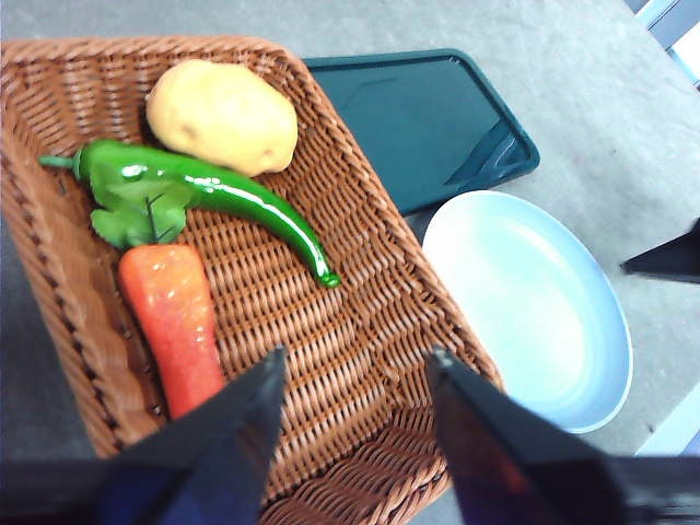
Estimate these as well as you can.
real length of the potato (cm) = 8.9
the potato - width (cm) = 6.1
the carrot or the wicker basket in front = carrot
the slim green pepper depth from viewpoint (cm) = 29.7
